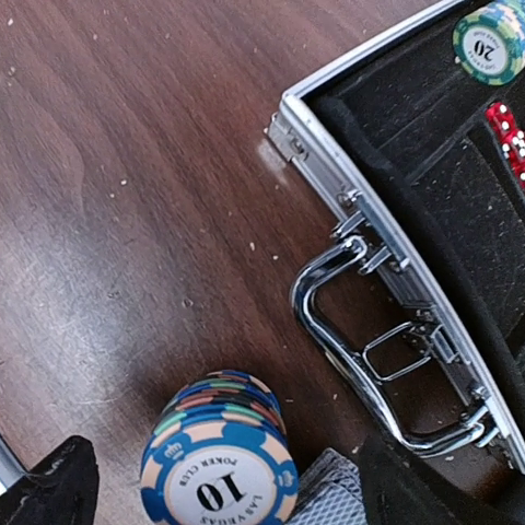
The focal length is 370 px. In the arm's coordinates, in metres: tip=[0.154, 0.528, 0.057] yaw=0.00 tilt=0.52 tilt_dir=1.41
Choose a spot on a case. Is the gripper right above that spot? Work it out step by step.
Case: pixel (386, 131)
Going straight down, the gripper lands at: (228, 459)
Gap right in the image: about 0.076 m
Gap up in the image: about 0.114 m
Image right, in the arm's axes = (cos(yaw), sin(yaw)) = (cos(0.00), sin(0.00)) = (1.000, 0.000)
Image up, in the arm's axes = (-sin(yaw), cos(yaw)) = (0.000, 1.000)
Move = gap right * image right + gap up * image up = 0.076 * (1.000, 0.000) + 0.114 * (0.000, 1.000) = (0.076, 0.114) m
Target = tip + move = (0.154, 0.528) + (0.076, 0.114) = (0.230, 0.642) m
Length of the move = sqrt(0.076^2 + 0.114^2) = 0.137 m
Lined up (within 0.02 m)? 0.137 >= 0.02, so no
